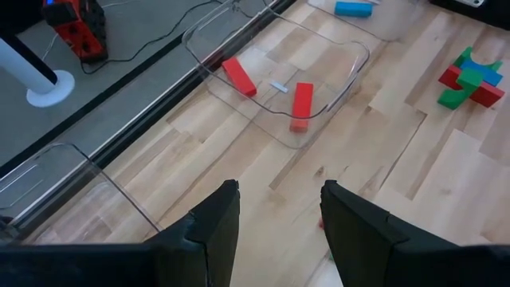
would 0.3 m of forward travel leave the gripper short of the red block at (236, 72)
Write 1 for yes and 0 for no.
1
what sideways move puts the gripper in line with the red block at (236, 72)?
5.0 cm left
